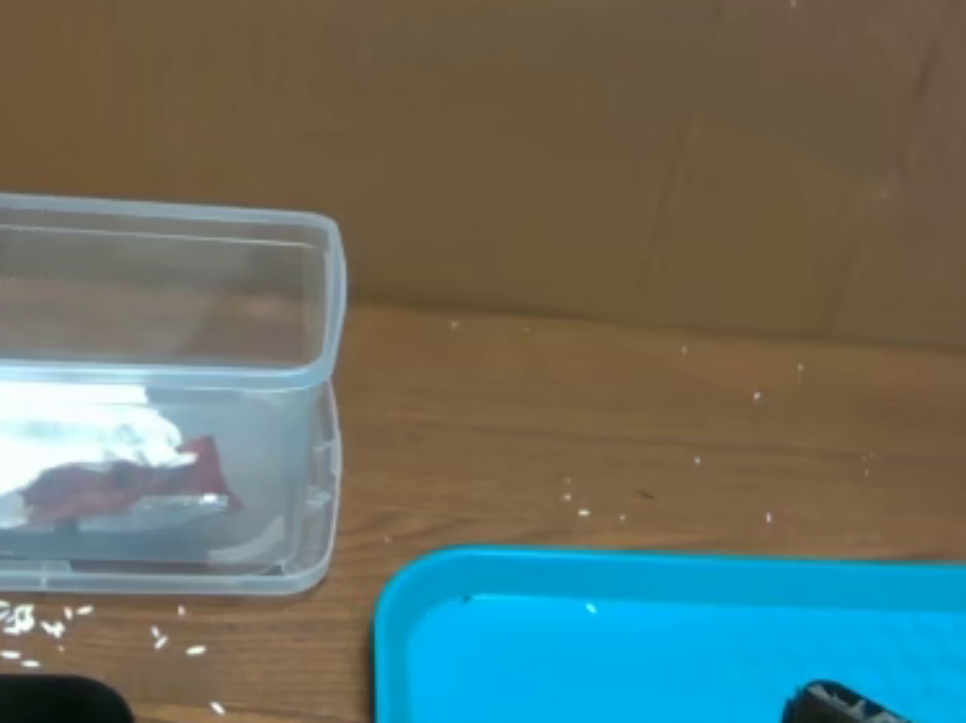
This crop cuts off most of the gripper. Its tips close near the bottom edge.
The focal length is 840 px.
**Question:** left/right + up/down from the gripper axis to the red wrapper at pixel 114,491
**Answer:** 10.6 centimetres left, then 9.8 centimetres down

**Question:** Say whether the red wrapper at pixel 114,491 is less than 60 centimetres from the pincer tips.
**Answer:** yes

